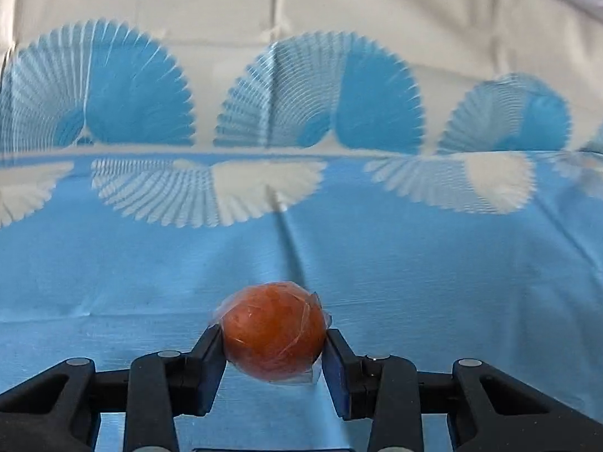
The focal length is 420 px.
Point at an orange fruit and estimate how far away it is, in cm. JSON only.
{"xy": [274, 337], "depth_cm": 11.9}
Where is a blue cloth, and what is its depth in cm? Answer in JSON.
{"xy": [445, 284], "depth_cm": 31.9}
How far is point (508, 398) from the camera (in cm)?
7.4
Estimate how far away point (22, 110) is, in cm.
42.4
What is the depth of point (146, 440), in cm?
6.2
